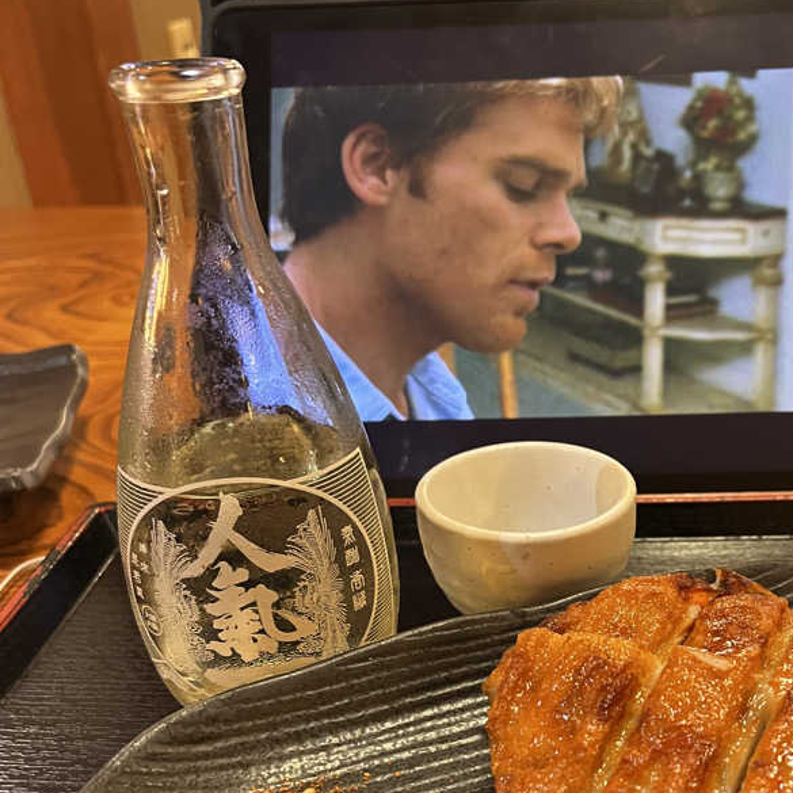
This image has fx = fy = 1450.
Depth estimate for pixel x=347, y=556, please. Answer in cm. 38.1
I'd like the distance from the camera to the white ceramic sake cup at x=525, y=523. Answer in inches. 17.7
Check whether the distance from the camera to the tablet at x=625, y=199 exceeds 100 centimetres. no
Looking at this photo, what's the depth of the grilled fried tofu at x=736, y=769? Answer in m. 0.344
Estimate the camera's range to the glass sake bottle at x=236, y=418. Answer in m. 0.374
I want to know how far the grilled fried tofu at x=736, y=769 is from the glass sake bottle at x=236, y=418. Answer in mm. 155
